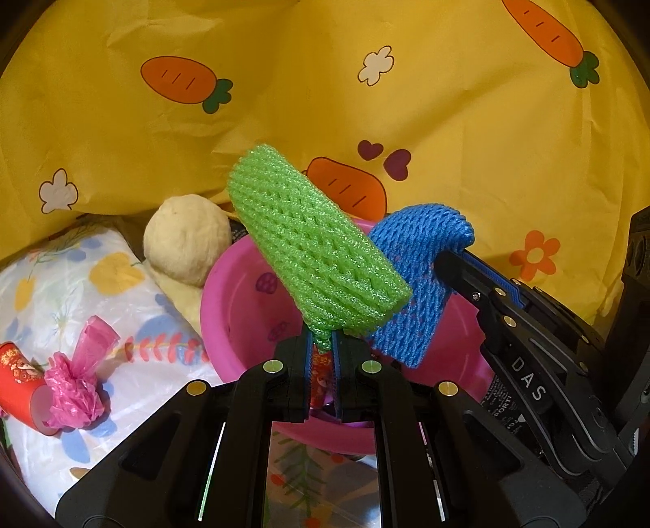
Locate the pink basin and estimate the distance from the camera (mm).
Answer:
[240, 300], 211 mm

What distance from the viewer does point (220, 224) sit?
1.097 ft

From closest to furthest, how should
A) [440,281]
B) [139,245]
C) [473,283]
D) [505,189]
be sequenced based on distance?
1. [473,283]
2. [440,281]
3. [505,189]
4. [139,245]

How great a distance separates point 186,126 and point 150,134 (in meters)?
0.066

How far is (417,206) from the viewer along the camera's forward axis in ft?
0.522

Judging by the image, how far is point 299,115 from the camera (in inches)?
14.46

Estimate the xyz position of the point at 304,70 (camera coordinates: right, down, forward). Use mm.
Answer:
(-28, -313, 322)

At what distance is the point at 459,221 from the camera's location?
0.134 metres

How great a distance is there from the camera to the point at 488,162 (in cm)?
25.6

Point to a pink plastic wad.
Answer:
(73, 390)

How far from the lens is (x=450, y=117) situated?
254 mm

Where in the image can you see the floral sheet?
(73,284)

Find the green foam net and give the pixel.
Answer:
[313, 260]

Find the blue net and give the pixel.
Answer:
(410,280)

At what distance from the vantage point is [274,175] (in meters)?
0.116

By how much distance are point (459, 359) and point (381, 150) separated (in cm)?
28.3

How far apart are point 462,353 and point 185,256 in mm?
335

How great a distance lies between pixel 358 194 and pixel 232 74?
0.306 metres

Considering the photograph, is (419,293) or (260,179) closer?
(260,179)

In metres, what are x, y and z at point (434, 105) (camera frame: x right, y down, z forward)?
(0.147, -0.201, 0.253)

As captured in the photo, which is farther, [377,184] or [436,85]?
[377,184]

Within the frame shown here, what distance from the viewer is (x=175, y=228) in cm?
28.7
